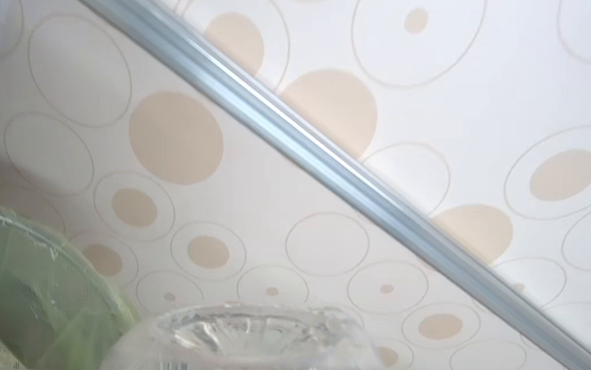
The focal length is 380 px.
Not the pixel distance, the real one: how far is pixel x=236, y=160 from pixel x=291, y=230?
11.4 centimeters.
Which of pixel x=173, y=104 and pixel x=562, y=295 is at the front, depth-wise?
Pixel x=173, y=104.
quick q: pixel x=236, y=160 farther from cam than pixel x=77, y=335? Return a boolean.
True
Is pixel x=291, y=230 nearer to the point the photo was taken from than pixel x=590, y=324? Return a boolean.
True
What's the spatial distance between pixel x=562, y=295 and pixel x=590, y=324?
7.6 centimeters.
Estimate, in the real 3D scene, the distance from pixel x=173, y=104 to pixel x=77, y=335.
23.1 centimeters.
